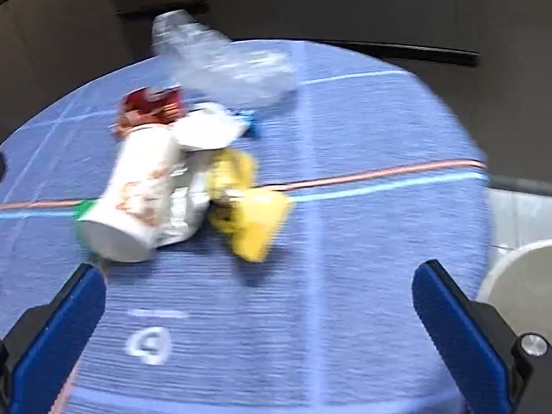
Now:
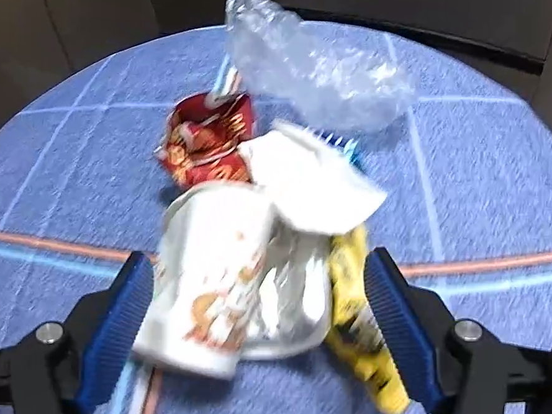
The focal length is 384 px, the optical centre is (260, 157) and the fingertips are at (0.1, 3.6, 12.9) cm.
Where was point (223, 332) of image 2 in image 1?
[138, 206]
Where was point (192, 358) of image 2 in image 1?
[119, 222]
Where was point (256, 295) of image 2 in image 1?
[167, 196]
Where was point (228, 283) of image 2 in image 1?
[143, 178]
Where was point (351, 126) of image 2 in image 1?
[248, 101]
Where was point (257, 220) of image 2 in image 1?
[162, 143]
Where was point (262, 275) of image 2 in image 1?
[172, 184]
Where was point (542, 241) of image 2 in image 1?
[401, 160]
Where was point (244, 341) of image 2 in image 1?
[158, 225]
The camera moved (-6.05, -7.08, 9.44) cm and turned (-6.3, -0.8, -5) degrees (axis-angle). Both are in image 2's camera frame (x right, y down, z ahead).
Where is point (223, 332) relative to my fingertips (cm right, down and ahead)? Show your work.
Match in image 1: (138, 206)
Lens distortion: large, but it mostly cancels out here
With the camera's turn undone = (138, 206) rotated by (6.3, 0.8, 5) degrees = (143, 153)
Parallax in y = 153 - 332 = -179 px
Pixels from centre = 153 - 157 = -4 px
Depth = (focal length * move down - pixels from centre * move ahead) / parallax = (384 * (-7.08) - (-4) * 9.44) / (-179) = (-2718.72 - (-37.76)) / (-179) = -2680.96 / (-179) = 15.0 cm
Right of the camera: about -1.6 cm
Down from the camera: about 7.4 cm
Offset = (right, down, depth) - fingertips = (-1.6, 7.4, 15.0) - (0.1, 3.6, 12.9) = (-1.7, 3.8, 2.1) cm
Would the fingertips close on that exact spot? no
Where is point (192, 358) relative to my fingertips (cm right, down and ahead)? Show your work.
Match in image 1: (119, 222)
Lens distortion: too large to triangulate
Depth: about 13.3 cm
Right of the camera: about -2.6 cm
Down from the camera: about 7.8 cm
Offset = (right, down, depth) - fingertips = (-2.6, 7.8, 13.3) - (0.1, 3.6, 12.9) = (-2.7, 4.2, 0.4) cm
Would the fingertips close on that exact spot? no
